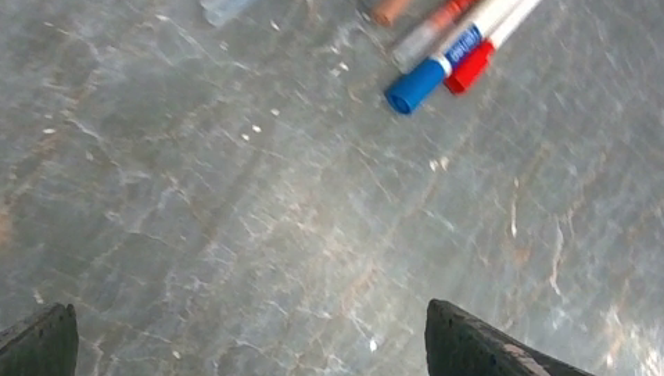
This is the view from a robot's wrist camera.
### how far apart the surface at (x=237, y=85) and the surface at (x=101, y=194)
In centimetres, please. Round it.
9 centimetres.

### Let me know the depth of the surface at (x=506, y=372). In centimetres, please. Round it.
10 centimetres.

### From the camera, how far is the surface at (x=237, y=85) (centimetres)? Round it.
31 centimetres.

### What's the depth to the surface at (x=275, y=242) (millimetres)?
310 millimetres.

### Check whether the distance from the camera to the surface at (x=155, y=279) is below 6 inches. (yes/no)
No.

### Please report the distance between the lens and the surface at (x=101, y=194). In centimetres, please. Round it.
28 centimetres.

